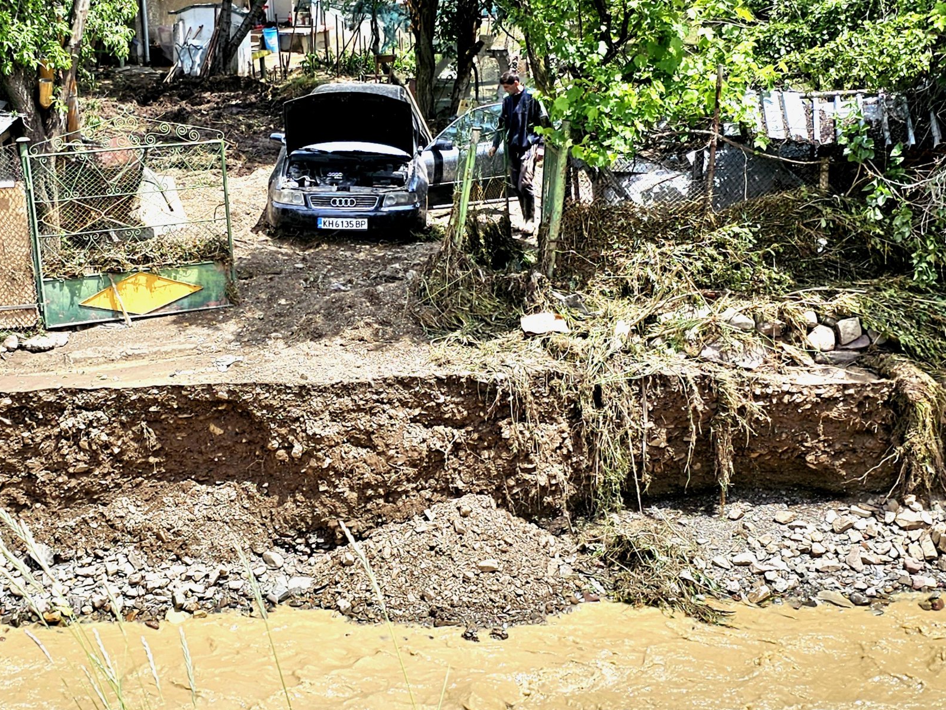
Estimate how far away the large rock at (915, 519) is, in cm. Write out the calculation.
Edge pixels: (895, 516), (930, 523)
Actual size ≈ 29.1 cm
Apparent size = sqrt((930 - 895)^2 + (523 - 516)^2) = 36 px
Focal length ≈ 980 px
Distance from the camera = focal length * actual size / apparent size = 980 * 29.1 / 36 = 792.2 cm
